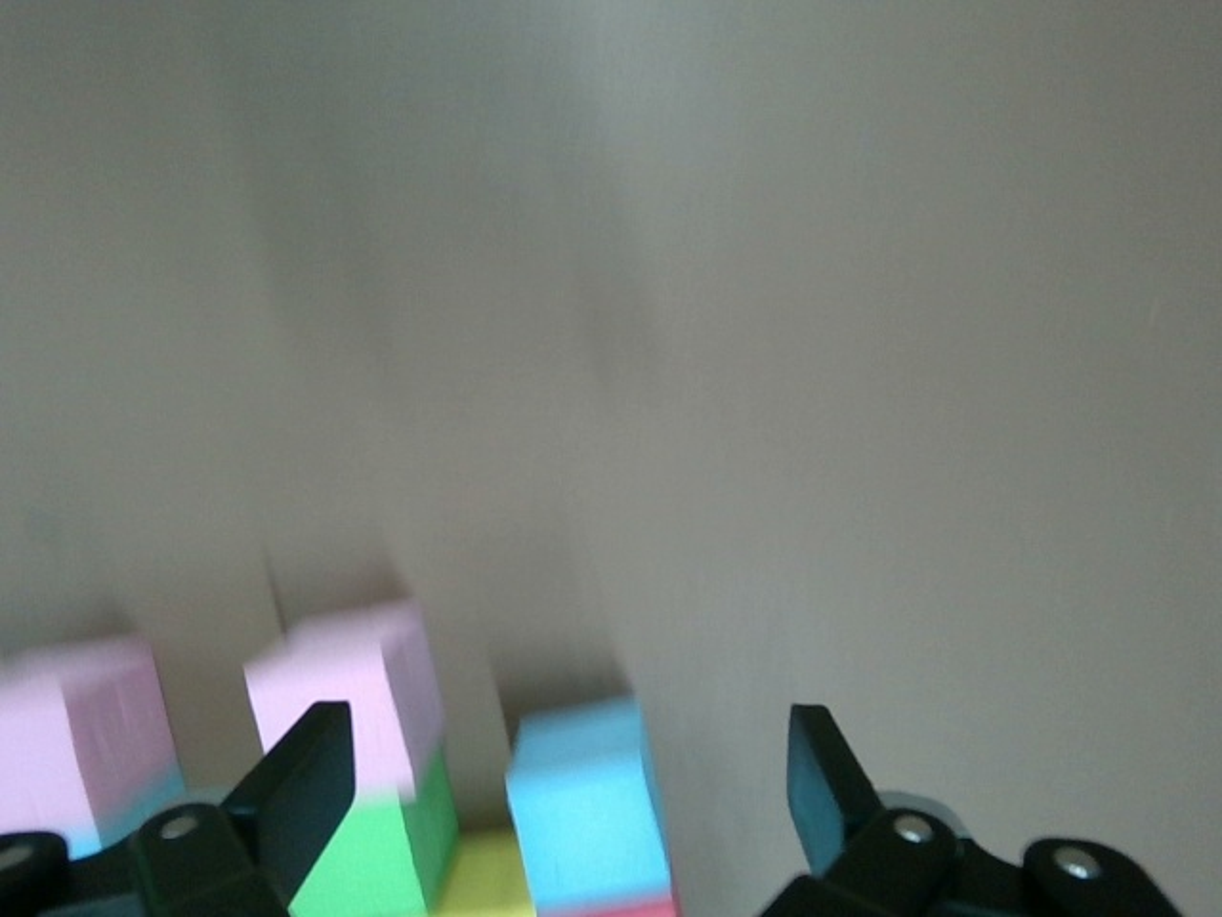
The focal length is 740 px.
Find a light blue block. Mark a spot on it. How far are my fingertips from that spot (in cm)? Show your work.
Where the fingertips would meet: at (570, 746), depth ≈ 16.4 cm
Light blue block: at (583, 788), depth ≈ 28.3 cm
Ahead = object depth - fingertip depth = 28.3 - 16.4 = 11.9 cm
Right of the fingertips ≈ -0.3 cm
Down from the fingertips ≈ 6.1 cm
Straight-line distance = √(ahead² + right² + down²) = √(11.9² + (-0.3)² + 6.1²) = 13.4 cm
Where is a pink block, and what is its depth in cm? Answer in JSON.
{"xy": [86, 744], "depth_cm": 31.5}
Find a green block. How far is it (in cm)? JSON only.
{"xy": [384, 864], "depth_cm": 31.3}
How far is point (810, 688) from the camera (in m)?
0.364
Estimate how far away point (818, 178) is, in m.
0.338
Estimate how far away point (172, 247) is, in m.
0.342
